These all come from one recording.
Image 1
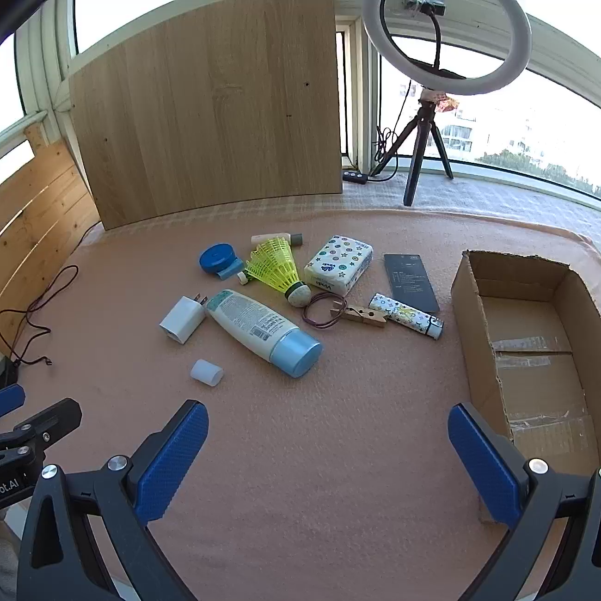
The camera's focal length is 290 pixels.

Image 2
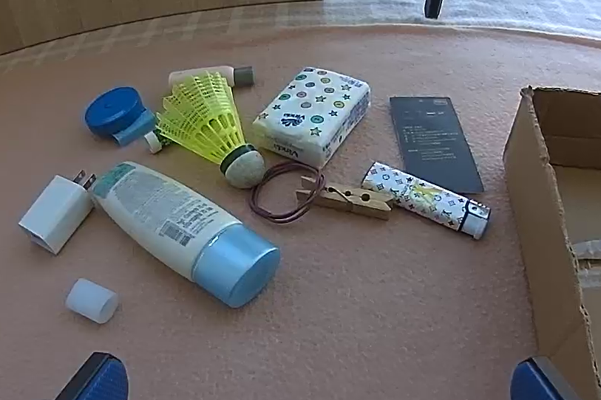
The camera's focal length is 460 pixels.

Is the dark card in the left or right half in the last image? right
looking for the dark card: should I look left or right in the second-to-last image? right
